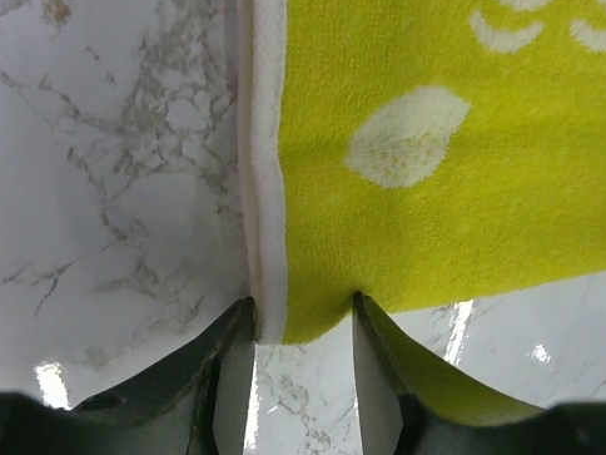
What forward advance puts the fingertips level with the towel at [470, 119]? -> around 0.038 m
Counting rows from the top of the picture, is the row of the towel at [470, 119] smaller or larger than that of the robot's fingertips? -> smaller
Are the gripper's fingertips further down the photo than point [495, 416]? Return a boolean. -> false
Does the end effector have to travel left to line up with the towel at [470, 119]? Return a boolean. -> false
